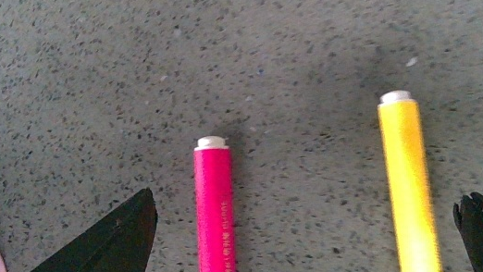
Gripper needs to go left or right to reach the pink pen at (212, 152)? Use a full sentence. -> To bring the tool in line with the pink pen, nudge it left.
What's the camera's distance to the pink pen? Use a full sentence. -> The distance between the lens and the pink pen is 0.158 meters.
